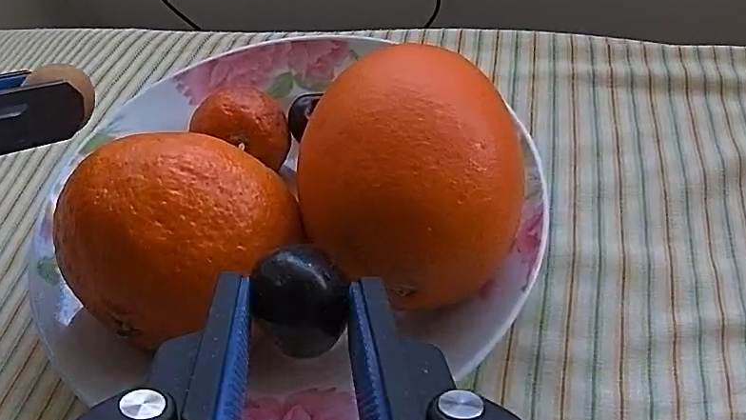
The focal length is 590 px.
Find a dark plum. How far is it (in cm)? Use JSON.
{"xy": [299, 311], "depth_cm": 11.5}
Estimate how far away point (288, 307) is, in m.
0.115
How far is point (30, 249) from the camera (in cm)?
19.3
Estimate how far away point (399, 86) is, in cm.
14.7
